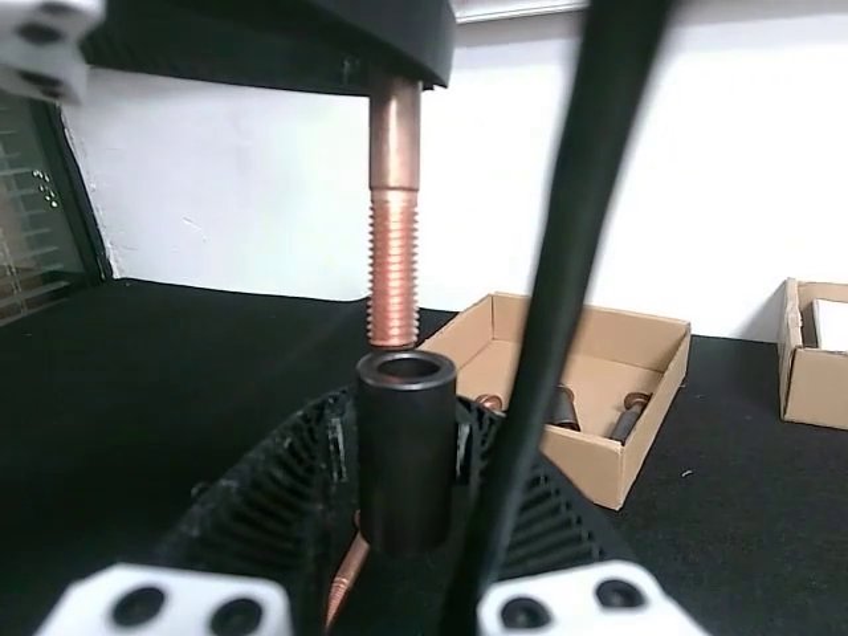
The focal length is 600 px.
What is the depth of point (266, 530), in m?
0.088
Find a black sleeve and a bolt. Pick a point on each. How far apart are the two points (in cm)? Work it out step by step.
Black sleeve: pixel (404, 478), depth ≈ 11.4 cm
Bolt: pixel (394, 253), depth ≈ 11.4 cm
Offset across the image ≈ 4.3 cm
Depth offset = 11.4 - 11.4 = 0.0 cm
Total distance = √(offset across the image² + depth offset²) = √(4.3² + 0.0²) = 4.3 cm
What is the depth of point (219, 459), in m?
0.382
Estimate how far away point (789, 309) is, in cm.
37.9
